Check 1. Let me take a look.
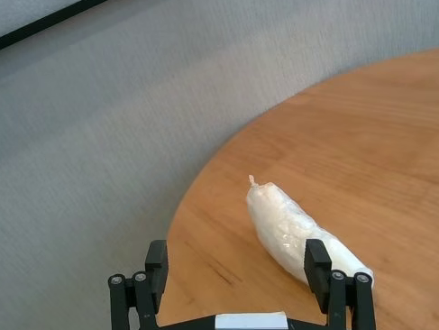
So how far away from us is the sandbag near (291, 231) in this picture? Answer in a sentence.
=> The distance between the lens and the sandbag near (291, 231) is 0.288 metres.
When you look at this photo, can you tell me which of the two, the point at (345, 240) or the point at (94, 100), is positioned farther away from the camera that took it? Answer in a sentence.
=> Of the pair the point at (345, 240) and the point at (94, 100), the one farther out is the point at (94, 100).
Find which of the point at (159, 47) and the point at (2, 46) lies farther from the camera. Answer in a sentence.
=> In this photo, of the point at (159, 47) and the point at (2, 46), the more distant one is the point at (159, 47).
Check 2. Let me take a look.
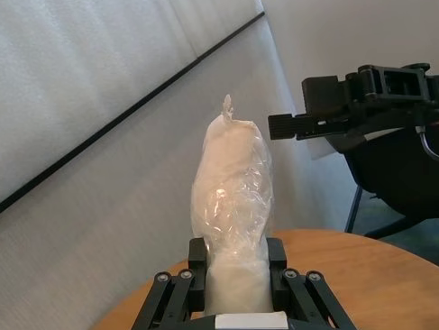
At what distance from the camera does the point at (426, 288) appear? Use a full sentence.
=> The camera's distance to the point at (426, 288) comes out to 0.376 metres.
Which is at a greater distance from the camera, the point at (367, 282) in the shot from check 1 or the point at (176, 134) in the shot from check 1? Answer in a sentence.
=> Between the point at (176, 134) in the shot from check 1 and the point at (367, 282) in the shot from check 1, the one that lies farther from the camera is the point at (176, 134) in the shot from check 1.
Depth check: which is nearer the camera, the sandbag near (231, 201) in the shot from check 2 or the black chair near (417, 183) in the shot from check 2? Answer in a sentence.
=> Of the sandbag near (231, 201) in the shot from check 2 and the black chair near (417, 183) in the shot from check 2, nearest the camera position is the sandbag.
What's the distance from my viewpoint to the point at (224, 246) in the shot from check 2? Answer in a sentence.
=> The range from the camera to the point at (224, 246) in the shot from check 2 is 0.161 metres.
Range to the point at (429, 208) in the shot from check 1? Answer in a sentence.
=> The estimated depth of the point at (429, 208) in the shot from check 1 from the camera is 0.306 metres.
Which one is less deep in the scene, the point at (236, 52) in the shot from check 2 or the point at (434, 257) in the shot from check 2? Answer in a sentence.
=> Comparing the point at (236, 52) in the shot from check 2 with the point at (434, 257) in the shot from check 2, the nearer to the camera is the point at (236, 52) in the shot from check 2.
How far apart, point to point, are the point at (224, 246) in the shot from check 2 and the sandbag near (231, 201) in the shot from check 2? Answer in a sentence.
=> The direct distance between the point at (224, 246) in the shot from check 2 and the sandbag near (231, 201) in the shot from check 2 works out to 0.023 metres.
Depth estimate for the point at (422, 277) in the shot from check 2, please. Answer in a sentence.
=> In camera coordinates, the point at (422, 277) in the shot from check 2 has a depth of 0.389 metres.
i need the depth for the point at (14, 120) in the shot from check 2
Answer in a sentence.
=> The point at (14, 120) in the shot from check 2 has a depth from the camera of 0.490 metres.
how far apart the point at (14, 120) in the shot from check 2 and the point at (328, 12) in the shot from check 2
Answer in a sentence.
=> The straight-line distance between the point at (14, 120) in the shot from check 2 and the point at (328, 12) in the shot from check 2 is 0.941 metres.
